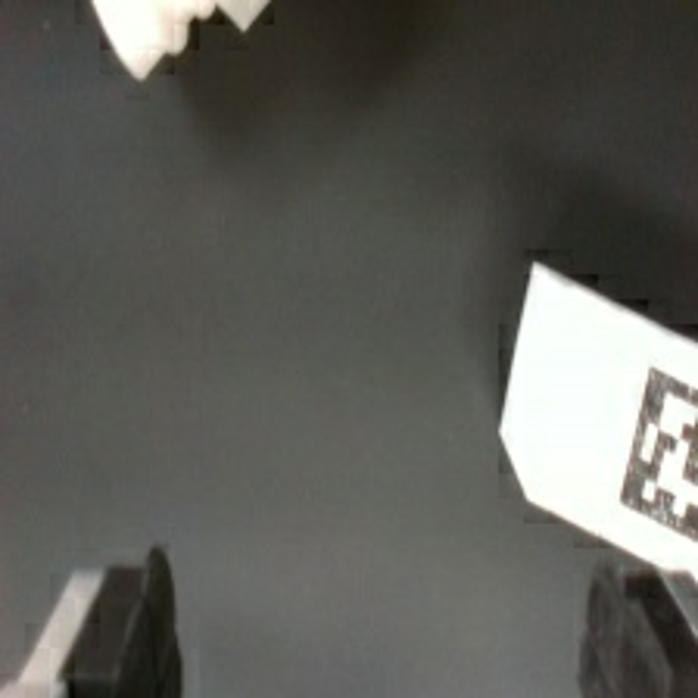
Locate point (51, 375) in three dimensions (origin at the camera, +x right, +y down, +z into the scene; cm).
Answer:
(-9.4, 0.6, 15.4)

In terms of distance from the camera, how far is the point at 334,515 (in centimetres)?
15.5

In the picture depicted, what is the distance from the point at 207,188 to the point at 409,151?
6.1 cm

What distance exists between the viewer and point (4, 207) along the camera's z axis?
150 millimetres

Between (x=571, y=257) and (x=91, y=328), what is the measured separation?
145mm

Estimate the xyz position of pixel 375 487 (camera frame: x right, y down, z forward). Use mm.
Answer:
(7, 25, 154)

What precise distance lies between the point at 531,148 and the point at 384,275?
0.047m

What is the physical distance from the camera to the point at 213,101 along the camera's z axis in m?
0.145

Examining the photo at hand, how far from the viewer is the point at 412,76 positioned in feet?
0.468

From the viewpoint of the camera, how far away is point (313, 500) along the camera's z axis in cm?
15.5

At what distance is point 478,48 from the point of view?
0.464 feet

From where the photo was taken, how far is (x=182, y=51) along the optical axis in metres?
0.144

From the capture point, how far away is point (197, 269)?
0.490ft

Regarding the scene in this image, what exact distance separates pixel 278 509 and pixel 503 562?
0.071 metres

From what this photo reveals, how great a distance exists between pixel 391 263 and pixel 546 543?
6.9 cm

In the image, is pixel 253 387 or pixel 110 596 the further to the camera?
pixel 253 387

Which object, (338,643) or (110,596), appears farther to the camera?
(338,643)

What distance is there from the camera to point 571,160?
0.143m

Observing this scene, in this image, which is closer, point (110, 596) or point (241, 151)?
point (110, 596)

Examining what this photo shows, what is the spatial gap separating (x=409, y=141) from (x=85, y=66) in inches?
3.78

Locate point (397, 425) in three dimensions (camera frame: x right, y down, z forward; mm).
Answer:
(13, 14, 152)
